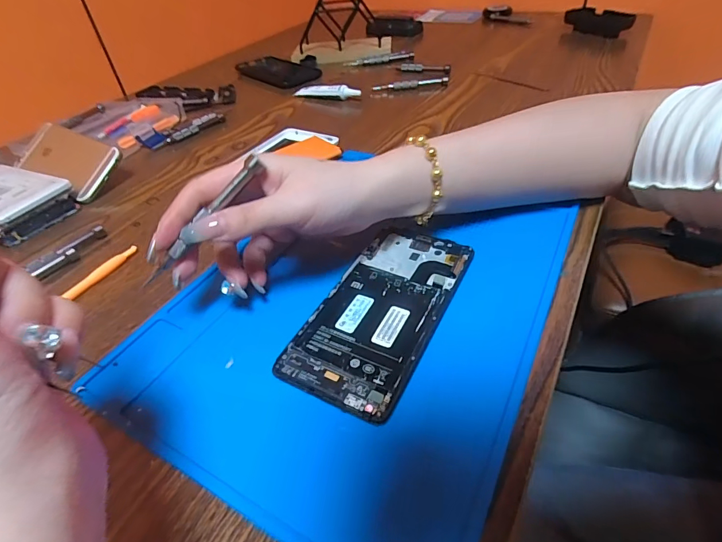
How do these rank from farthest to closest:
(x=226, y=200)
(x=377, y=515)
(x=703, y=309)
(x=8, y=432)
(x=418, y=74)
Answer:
(x=418, y=74) > (x=703, y=309) > (x=226, y=200) > (x=377, y=515) > (x=8, y=432)

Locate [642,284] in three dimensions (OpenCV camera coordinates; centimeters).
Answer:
(50.4, 2.4, 75.1)

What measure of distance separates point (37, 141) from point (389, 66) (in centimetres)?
48.8

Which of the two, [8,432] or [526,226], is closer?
[8,432]

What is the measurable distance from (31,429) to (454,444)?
0.165 metres

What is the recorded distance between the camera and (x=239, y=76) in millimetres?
695

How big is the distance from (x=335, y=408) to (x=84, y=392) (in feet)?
0.485

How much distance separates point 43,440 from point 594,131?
34.9 centimetres

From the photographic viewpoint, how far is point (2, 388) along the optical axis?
0.316 ft

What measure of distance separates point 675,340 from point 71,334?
58.8 centimetres

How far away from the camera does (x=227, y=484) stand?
0.194 metres

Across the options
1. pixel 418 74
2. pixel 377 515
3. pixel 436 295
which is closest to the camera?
pixel 377 515

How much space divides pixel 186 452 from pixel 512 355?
0.181 m

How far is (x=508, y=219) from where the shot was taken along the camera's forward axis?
1.089 ft

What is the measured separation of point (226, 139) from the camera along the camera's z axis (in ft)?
1.627

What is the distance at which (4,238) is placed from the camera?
366 millimetres

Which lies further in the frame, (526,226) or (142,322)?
(526,226)

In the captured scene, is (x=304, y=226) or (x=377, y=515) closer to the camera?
(x=377, y=515)

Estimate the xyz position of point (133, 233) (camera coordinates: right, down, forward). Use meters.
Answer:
(-0.202, -0.034, 0.364)

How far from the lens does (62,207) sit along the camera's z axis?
39.4cm

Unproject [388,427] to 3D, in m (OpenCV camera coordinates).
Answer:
(0.014, 0.078, 0.207)

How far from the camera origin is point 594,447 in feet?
1.707

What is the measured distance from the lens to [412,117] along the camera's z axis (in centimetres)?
50.2
